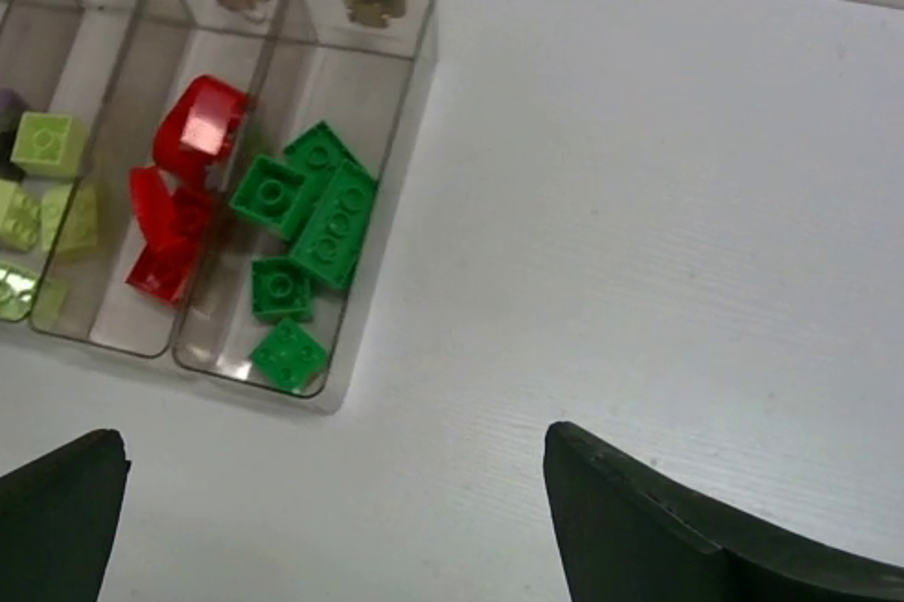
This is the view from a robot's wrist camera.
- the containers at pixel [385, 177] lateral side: right
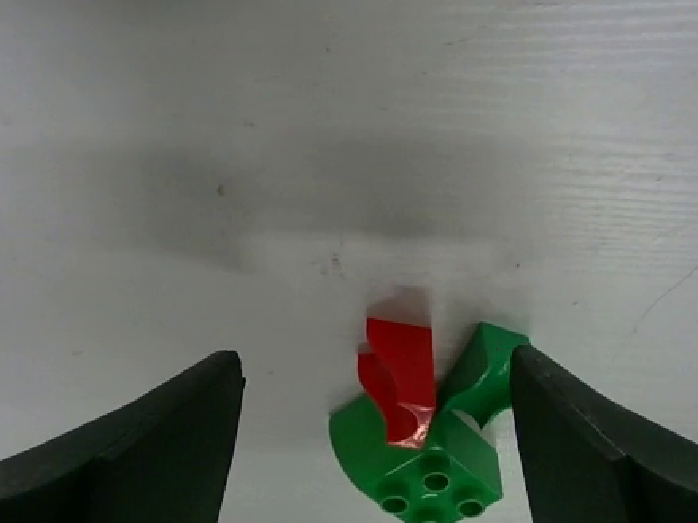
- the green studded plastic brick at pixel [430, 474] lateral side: right
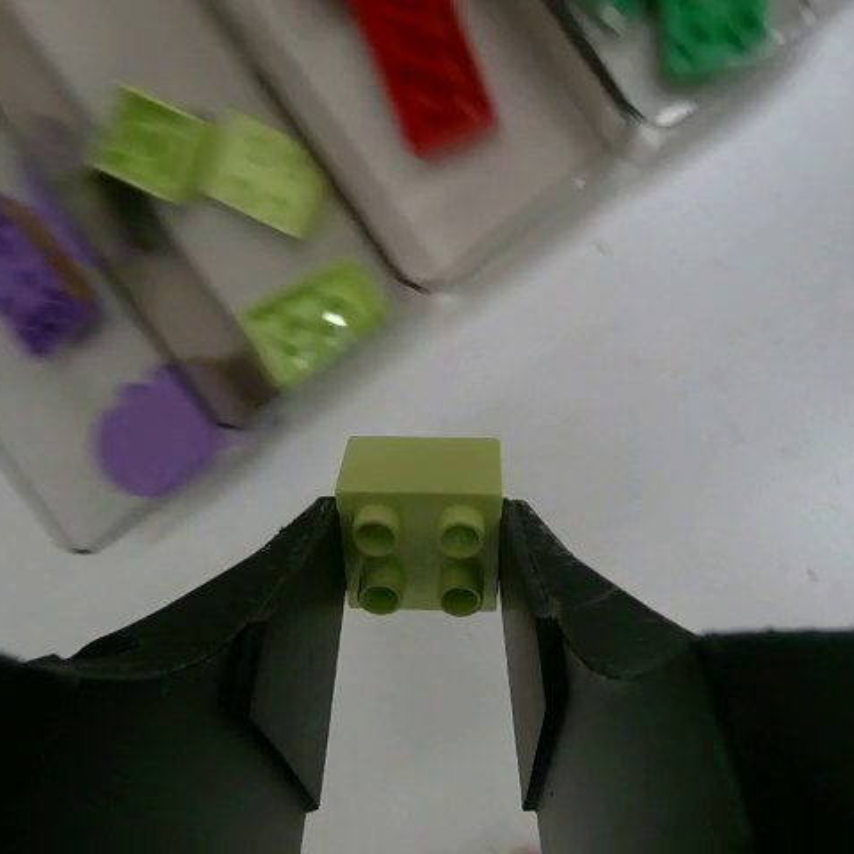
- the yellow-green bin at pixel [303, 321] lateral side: left
